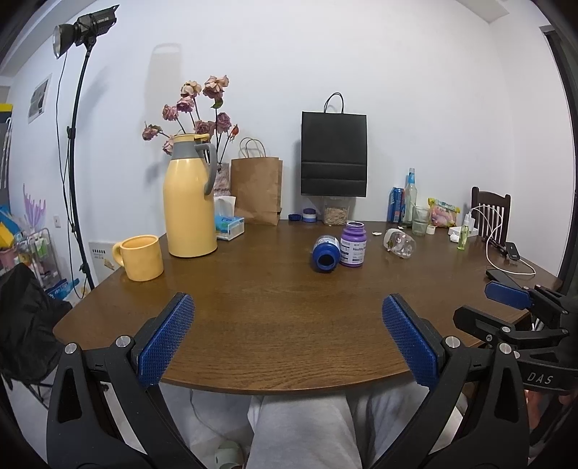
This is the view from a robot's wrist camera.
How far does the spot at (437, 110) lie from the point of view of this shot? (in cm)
About 82.9 cm
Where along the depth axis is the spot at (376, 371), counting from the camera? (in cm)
About 21.7 cm
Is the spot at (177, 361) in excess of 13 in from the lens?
No
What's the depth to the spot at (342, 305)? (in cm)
About 36.3 cm
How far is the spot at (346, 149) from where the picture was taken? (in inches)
About 30.4 in
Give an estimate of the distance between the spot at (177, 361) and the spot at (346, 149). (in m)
About 0.805 m
